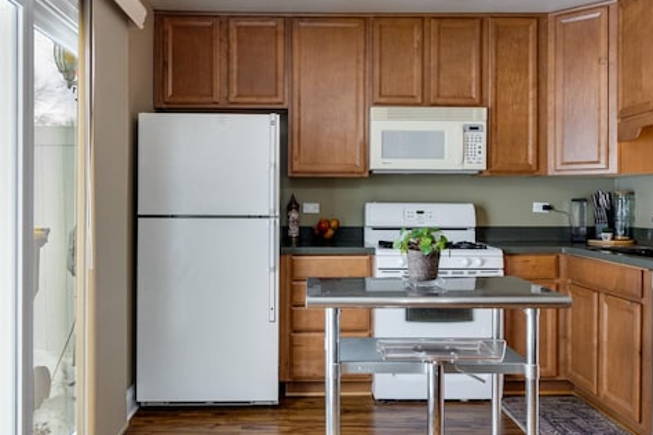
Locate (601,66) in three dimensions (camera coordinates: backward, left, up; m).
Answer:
(-3.37, -1.69, 0.93)

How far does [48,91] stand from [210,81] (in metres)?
1.37

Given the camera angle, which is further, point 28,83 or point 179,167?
point 179,167

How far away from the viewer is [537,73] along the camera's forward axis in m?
3.57

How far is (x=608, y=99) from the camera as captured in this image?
11.1 feet

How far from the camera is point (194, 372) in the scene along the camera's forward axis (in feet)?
10.3

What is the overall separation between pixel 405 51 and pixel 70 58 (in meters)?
2.05

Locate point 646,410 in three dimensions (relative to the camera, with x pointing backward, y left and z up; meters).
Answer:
(-2.71, -1.54, -0.93)

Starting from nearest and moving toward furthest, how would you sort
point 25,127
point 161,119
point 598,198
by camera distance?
point 25,127 → point 161,119 → point 598,198

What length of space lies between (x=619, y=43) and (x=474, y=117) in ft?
3.04

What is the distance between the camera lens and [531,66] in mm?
3563

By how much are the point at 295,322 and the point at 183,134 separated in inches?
51.9

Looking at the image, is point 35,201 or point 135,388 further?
point 135,388

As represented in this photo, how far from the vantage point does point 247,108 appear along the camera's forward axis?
3.52 meters

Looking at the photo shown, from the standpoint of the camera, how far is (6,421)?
6.19ft

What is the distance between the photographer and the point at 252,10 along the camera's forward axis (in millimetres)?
3412

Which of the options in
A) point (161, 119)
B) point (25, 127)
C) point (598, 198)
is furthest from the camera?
point (598, 198)

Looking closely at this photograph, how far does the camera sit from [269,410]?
10.5 feet

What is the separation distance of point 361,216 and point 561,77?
62.6 inches

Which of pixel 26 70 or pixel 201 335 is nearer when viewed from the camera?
pixel 26 70

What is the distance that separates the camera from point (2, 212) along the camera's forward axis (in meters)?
1.85

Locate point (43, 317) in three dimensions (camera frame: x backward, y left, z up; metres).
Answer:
(-2.19, 1.15, -0.40)

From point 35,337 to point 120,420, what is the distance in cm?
79
